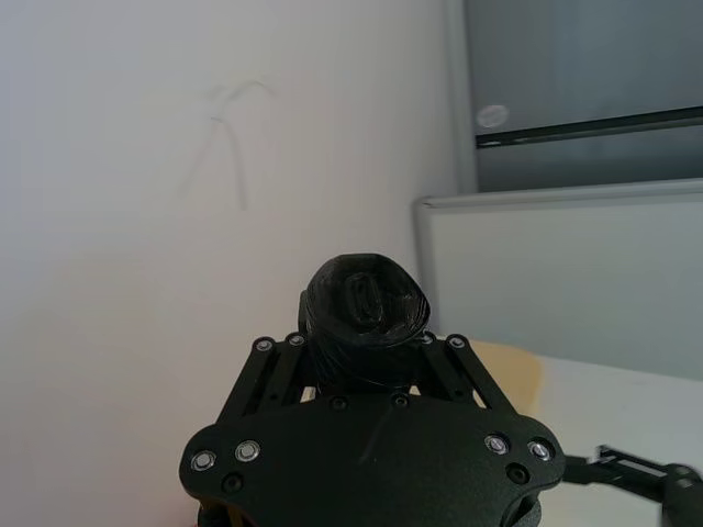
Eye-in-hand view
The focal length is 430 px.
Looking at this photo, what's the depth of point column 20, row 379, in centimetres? 31.1
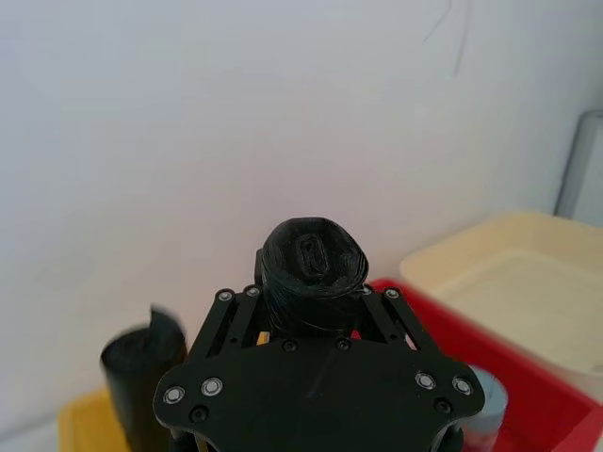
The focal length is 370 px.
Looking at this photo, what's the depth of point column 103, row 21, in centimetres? 26.1
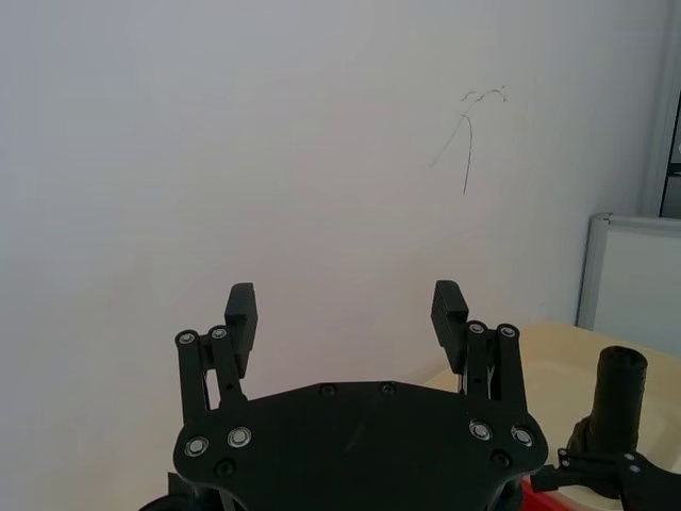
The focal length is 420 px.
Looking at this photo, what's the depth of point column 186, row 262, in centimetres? 36.0
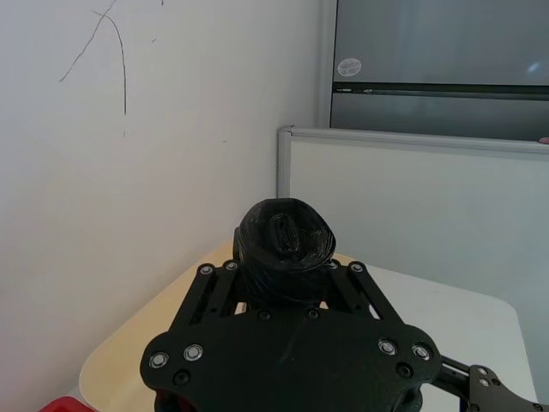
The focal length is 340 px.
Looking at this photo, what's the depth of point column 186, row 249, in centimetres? 57.5
